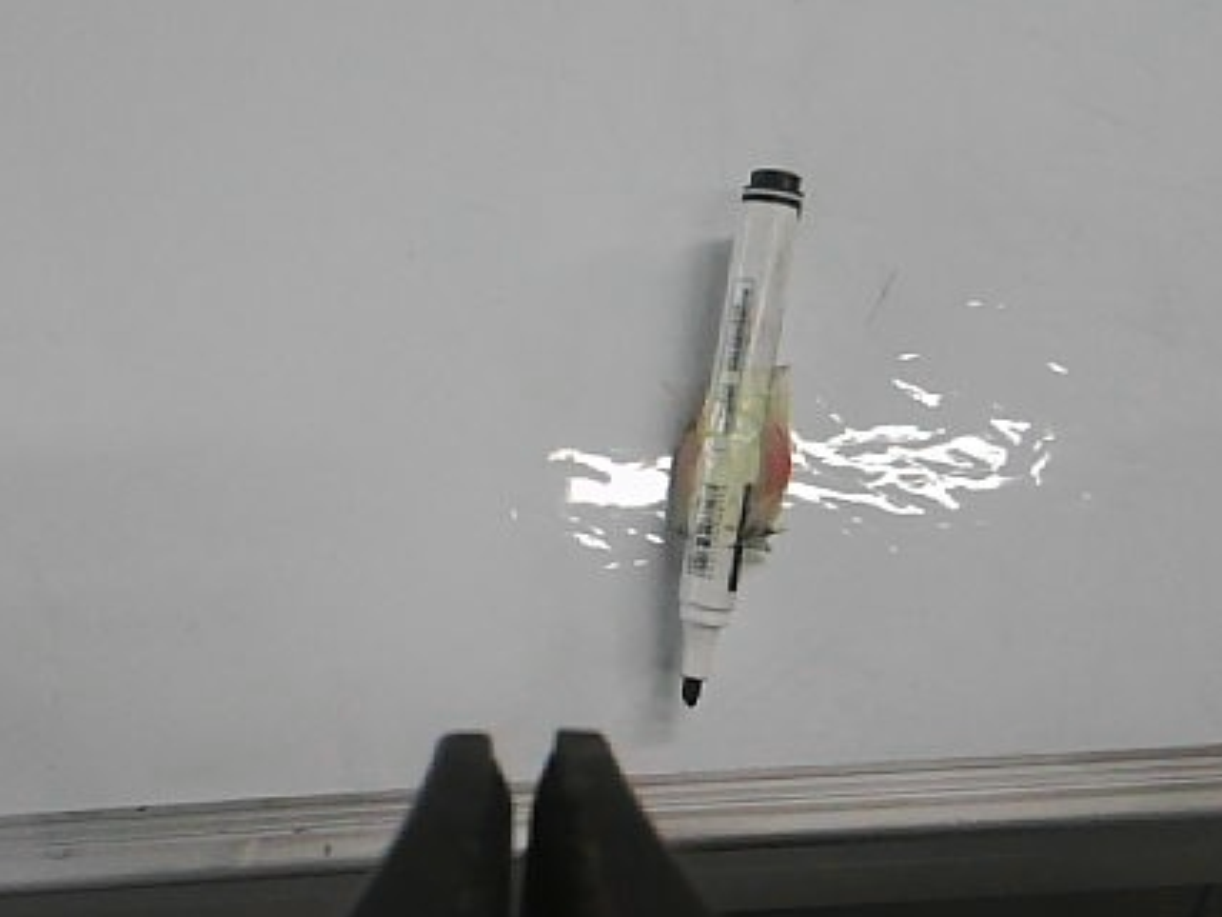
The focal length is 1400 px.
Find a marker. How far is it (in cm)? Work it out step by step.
Pixel: (732, 421)
Opposite edges: (699, 697), (765, 169)
Size in pixels = √((765 − 699)² + (697 − 169)²) = 532 px
Real size ≈ 13.3 cm
Distance from the camera = focal length × real size / size in pixels = 1400 × 13.3 / 532 = 35.0 cm
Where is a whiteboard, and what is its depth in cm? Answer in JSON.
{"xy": [167, 232], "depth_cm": 37.2}
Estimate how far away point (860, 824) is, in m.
0.374
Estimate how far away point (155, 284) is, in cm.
37.2
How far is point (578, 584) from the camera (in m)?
0.375
